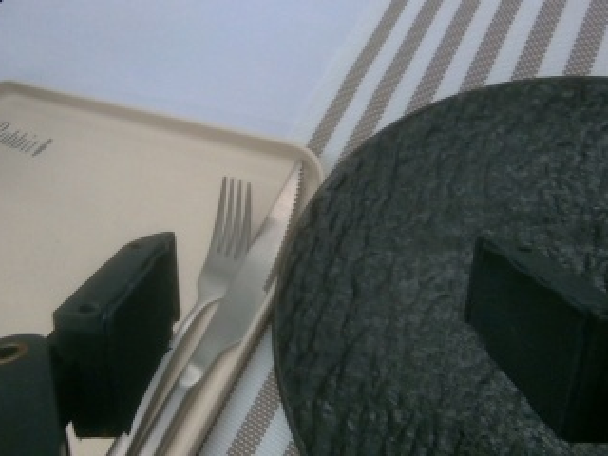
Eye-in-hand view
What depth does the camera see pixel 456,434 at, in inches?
Approximately 5.8 inches.

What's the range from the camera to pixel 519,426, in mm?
I'd say 146 millimetres.

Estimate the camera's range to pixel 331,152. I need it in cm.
Roughly 23.6 centimetres.

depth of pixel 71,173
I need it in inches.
11.4 inches or so.

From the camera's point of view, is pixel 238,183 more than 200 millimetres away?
Yes.

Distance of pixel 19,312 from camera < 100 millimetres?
No.

